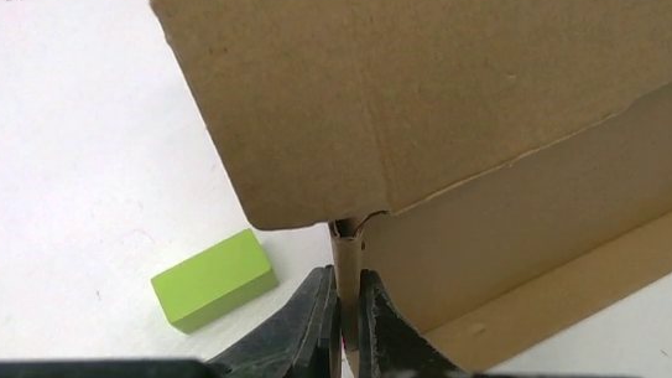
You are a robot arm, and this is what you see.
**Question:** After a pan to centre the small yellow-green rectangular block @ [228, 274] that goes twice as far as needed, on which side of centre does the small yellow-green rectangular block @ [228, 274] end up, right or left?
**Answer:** right

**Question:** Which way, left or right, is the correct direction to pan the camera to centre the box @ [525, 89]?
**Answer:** right

